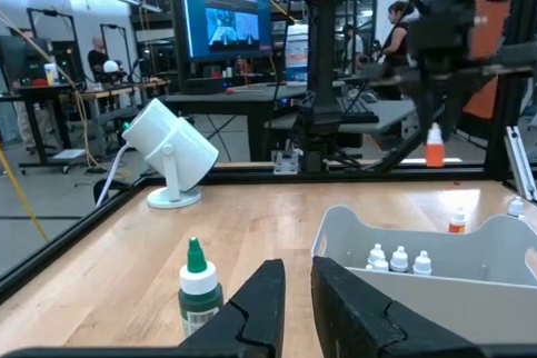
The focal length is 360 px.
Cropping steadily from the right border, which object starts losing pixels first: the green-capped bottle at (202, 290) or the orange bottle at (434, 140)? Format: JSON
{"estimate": "the orange bottle"}
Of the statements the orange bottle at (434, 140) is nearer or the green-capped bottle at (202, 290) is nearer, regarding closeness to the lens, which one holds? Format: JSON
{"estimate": "the green-capped bottle is nearer"}
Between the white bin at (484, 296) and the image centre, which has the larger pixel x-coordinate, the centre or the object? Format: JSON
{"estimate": "the object"}
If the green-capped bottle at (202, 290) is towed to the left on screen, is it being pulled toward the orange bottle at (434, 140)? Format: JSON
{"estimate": "no"}
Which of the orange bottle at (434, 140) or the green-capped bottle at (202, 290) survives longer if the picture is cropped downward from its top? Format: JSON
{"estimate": "the green-capped bottle"}
